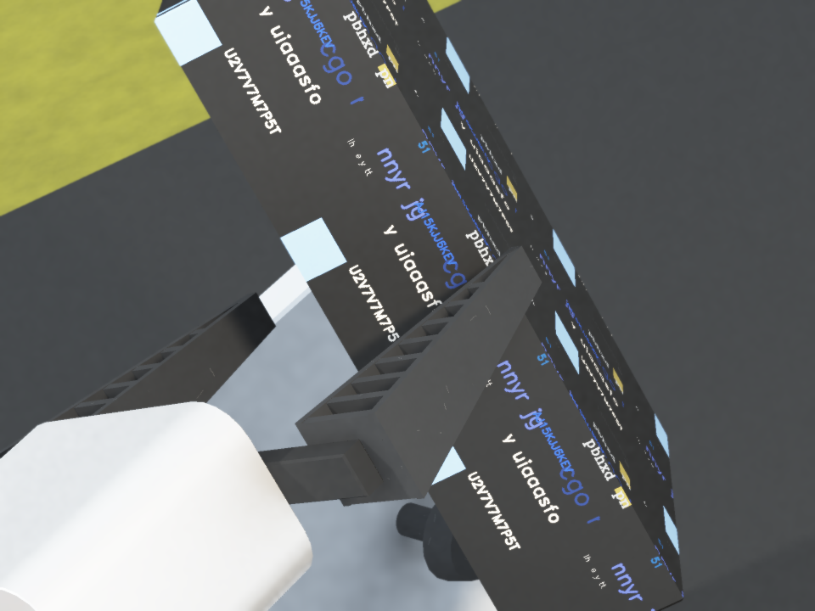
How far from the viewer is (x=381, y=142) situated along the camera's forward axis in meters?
0.706

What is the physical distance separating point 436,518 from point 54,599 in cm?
30.9

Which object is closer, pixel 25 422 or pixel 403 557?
pixel 403 557

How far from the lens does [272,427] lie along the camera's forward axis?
2.995 feet

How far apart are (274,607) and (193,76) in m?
0.260

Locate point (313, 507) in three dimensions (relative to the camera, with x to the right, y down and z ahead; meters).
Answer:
(-0.026, 0.057, 0.930)

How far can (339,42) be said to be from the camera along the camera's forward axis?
698 millimetres

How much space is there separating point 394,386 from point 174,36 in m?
0.093

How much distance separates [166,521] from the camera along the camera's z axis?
2.153 feet

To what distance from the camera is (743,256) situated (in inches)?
46.57

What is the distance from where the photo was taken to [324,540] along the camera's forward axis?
3.071 ft

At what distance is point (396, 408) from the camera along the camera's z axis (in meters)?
0.660

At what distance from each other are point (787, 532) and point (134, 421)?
40.4cm

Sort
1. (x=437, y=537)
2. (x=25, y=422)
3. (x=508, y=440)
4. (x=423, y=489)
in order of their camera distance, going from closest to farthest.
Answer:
(x=423, y=489), (x=508, y=440), (x=437, y=537), (x=25, y=422)

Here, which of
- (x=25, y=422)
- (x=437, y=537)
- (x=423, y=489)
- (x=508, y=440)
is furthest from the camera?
(x=25, y=422)

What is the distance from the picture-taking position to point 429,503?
3.170 feet

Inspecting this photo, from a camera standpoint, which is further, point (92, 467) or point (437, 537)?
point (437, 537)

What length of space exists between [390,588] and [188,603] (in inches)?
12.02

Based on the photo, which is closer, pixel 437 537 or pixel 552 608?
pixel 552 608

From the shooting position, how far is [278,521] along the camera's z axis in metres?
0.675

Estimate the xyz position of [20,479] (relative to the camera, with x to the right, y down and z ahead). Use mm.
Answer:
(-80, 36, 688)

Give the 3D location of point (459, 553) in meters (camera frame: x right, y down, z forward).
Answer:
(0.015, 0.070, 0.936)

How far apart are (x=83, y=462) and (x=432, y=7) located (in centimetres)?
273.8
